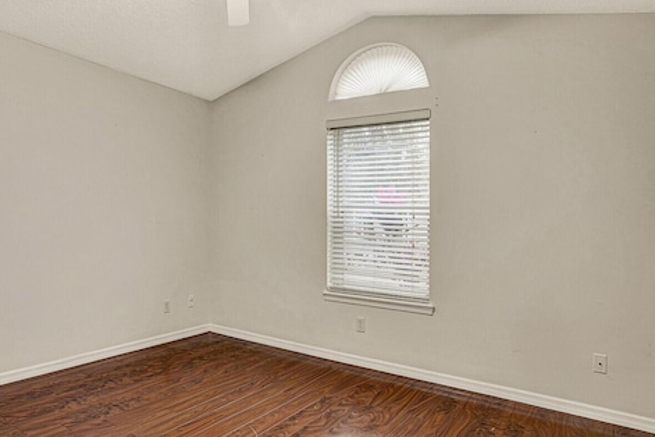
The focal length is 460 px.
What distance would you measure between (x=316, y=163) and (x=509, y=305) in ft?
6.17

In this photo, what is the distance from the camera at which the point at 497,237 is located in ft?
10.3

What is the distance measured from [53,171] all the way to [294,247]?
6.54ft

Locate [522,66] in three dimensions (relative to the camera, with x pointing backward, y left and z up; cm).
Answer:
(-309, -124, 97)

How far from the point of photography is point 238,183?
4.46 meters

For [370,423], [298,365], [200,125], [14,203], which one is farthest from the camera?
[200,125]

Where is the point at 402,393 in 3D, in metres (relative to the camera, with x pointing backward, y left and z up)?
(-3.10, -0.51, -1.19)

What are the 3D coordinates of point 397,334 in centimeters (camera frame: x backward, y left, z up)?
(-351, -53, -89)

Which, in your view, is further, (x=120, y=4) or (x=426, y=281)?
(x=426, y=281)

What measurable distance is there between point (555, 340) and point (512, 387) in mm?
420

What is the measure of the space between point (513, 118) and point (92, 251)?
10.7 feet

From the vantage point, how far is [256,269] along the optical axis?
431 cm

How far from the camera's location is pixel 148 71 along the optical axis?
12.7 ft

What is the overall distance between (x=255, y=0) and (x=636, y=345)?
10.4ft

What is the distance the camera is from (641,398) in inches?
106

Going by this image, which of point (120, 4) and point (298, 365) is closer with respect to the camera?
point (120, 4)

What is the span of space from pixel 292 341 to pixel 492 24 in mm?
2891

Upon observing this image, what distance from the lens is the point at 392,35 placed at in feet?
11.9

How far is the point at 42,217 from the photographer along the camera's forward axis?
3262mm

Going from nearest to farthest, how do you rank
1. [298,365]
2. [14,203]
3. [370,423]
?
[370,423] → [14,203] → [298,365]

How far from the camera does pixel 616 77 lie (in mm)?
2812

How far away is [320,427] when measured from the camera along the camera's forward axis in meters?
2.54
